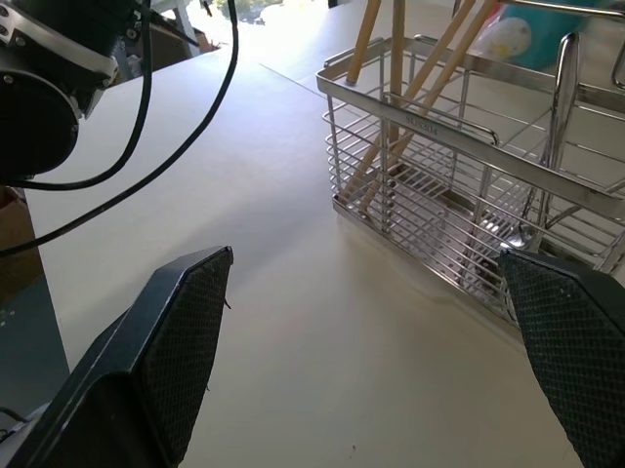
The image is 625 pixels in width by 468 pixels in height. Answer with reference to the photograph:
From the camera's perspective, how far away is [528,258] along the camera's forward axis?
0.089m

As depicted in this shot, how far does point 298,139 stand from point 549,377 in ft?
1.404

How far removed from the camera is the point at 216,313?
0.089 m

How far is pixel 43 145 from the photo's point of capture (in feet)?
0.729

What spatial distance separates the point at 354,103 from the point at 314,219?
139mm

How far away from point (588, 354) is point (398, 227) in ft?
0.888

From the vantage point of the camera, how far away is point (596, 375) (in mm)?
66

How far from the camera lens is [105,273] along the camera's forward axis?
357 millimetres

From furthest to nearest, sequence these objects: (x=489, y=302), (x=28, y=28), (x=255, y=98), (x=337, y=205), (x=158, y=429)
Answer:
(x=255, y=98) > (x=337, y=205) > (x=489, y=302) > (x=28, y=28) > (x=158, y=429)

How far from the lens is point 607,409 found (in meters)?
0.064

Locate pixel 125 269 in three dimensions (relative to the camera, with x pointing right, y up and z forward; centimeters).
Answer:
(-17.1, -3.2, 35.7)

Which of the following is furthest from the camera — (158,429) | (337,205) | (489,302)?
(337,205)

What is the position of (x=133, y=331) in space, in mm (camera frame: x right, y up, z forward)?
(-29, -16, 63)

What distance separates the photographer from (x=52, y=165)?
0.232 meters

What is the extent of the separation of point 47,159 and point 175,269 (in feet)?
0.668

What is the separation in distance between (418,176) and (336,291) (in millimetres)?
136

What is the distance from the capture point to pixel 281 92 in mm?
580

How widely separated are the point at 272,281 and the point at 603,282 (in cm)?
26.7

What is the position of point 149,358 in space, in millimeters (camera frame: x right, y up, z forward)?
(-25, -19, 59)

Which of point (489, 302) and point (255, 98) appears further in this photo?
point (255, 98)

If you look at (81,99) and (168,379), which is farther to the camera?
(81,99)

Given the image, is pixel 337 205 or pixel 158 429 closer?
pixel 158 429

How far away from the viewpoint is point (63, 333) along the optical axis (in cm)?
31.7
